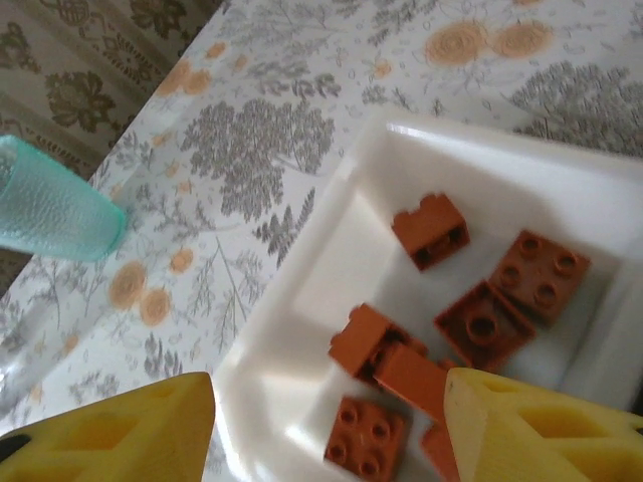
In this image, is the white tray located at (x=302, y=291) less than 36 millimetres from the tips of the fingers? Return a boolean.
False
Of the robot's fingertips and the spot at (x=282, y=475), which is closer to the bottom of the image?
The spot at (x=282, y=475)
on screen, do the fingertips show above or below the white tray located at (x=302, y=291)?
Below
